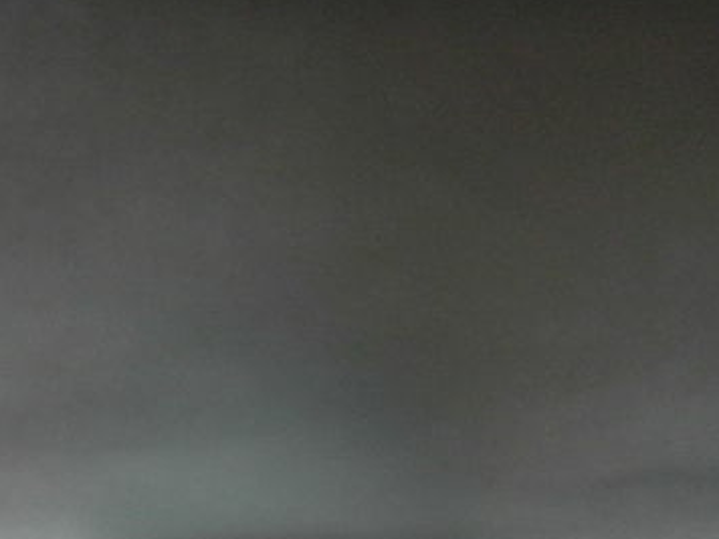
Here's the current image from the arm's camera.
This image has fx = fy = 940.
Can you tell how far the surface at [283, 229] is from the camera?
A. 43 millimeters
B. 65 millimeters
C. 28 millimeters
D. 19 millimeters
A. 43 millimeters
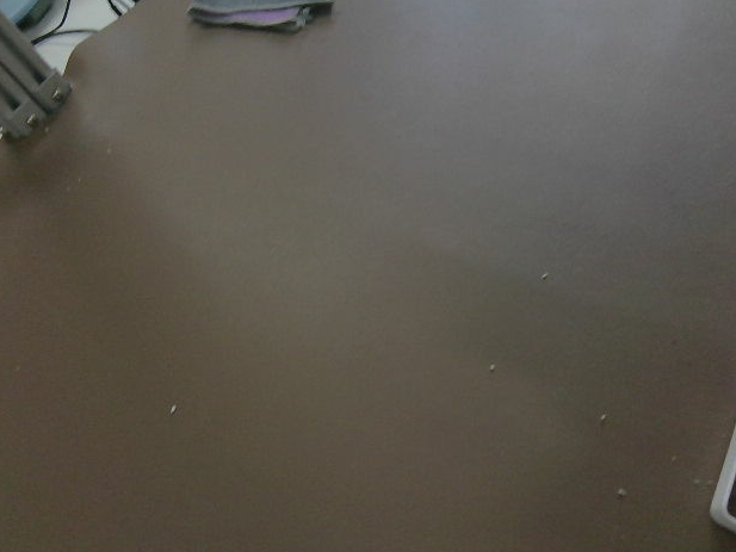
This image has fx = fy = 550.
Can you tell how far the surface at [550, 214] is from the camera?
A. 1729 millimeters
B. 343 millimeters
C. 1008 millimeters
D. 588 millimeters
B. 343 millimeters
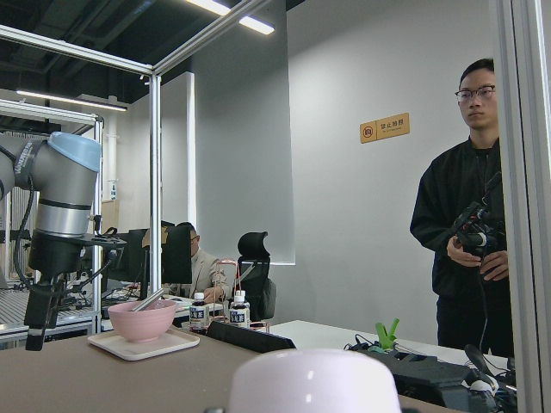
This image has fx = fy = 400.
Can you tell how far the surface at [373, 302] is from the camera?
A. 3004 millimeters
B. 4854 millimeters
A. 3004 millimeters
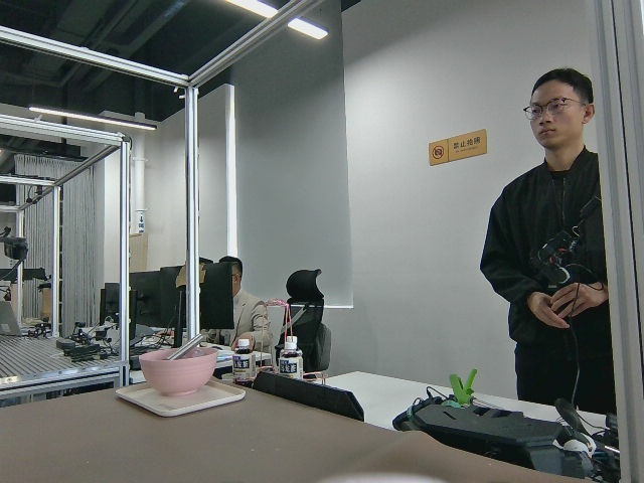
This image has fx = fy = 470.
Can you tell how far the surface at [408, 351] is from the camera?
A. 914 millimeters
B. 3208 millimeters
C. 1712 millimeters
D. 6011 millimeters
B. 3208 millimeters
